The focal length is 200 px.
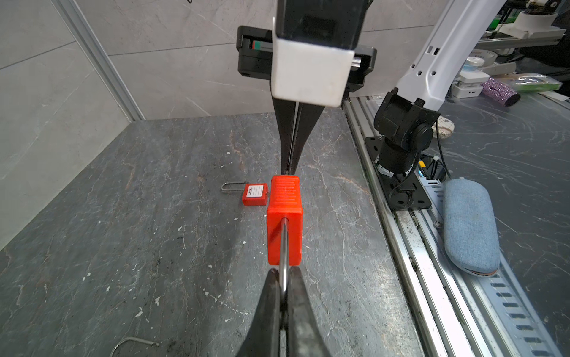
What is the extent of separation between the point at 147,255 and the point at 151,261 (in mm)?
18

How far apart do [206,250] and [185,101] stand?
1.766 feet

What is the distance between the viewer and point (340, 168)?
1.459 feet

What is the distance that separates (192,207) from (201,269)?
0.128m

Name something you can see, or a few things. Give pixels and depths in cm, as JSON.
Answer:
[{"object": "red padlock", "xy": [283, 222], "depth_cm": 10.5}, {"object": "tabletop", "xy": [154, 247], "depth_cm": 35.2}]

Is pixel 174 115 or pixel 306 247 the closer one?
pixel 306 247

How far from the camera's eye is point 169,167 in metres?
0.498

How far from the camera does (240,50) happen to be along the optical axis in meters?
0.143

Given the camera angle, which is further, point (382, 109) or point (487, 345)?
point (382, 109)

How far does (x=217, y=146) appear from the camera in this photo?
1.774 feet

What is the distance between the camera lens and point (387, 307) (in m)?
0.264

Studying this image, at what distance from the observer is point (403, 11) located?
1.701 ft

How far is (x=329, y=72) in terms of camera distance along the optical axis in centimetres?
7.7

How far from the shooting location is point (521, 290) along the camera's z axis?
26.2 cm

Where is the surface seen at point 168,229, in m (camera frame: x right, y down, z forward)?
(-0.218, 0.106, 0.375)

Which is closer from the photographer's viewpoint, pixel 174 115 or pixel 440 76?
pixel 440 76

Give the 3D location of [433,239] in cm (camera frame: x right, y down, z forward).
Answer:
(23.9, 10.5, 31.9)

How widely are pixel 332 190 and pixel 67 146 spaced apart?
66.9 cm
